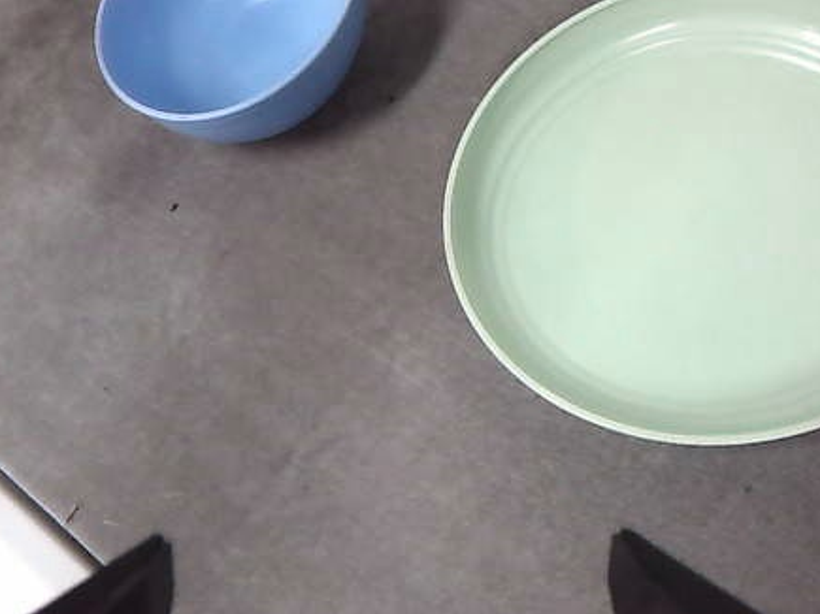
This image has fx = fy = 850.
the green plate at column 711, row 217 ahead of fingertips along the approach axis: 24 cm
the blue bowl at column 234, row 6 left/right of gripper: left
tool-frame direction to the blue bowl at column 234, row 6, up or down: up
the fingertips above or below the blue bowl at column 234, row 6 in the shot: below
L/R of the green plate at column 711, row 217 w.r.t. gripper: right
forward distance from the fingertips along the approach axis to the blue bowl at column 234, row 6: 39 cm
